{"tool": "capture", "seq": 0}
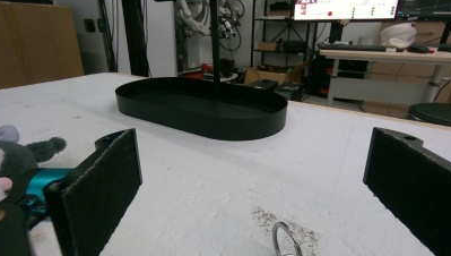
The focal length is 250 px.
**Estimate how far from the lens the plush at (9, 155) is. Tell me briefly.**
It's roughly 17.3 cm from the lens.

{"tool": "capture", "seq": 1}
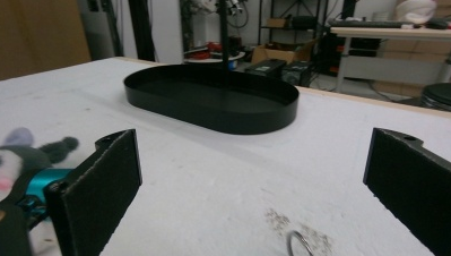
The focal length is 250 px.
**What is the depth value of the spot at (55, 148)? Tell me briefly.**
About 21.7 cm from the camera.

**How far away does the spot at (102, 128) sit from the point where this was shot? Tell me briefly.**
31.6 cm.

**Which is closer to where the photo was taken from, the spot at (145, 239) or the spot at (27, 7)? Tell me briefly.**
The spot at (145, 239) is closer to the camera.

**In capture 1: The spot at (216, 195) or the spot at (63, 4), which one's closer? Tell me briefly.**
The spot at (216, 195).

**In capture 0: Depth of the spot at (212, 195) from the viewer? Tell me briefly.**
The depth is 20.6 cm.

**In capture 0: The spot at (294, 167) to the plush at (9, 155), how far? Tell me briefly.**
About 23.7 cm.

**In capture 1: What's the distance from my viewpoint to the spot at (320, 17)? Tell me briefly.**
Estimated at 276.1 cm.

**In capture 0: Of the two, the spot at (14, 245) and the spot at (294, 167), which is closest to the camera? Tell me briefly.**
It looks like the spot at (14, 245) is nearer.

